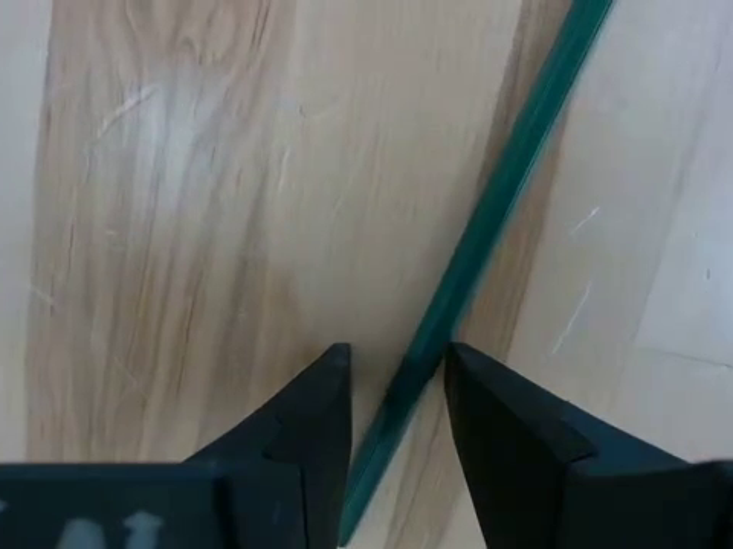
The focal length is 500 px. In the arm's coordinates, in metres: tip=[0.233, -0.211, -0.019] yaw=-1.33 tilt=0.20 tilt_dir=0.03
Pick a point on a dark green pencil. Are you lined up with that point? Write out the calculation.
Dark green pencil: at (498, 199)
Spot straight below the gripper: (395, 365)
Offset right in the image: about 0.019 m
Offset up in the image: about 0.036 m
Image right, in the arm's axes = (cos(yaw), sin(yaw)) = (cos(-1.33), sin(-1.33)) = (0.238, -0.971)
Image up, in the arm's axes = (-sin(yaw), cos(yaw)) = (0.971, 0.238)
Move = offset right * image right + offset up * image up = 0.019 * (0.238, -0.971) + 0.036 * (0.971, 0.238) = (0.039, -0.010) m
New position = tip + move = (0.233, -0.211) + (0.039, -0.010) = (0.272, -0.221) m
Distance to move = sqrt(0.039^2 + (-0.010)^2) = 0.040 m
Lined up (within 0.02 m)? 0.040 >= 0.02, so no
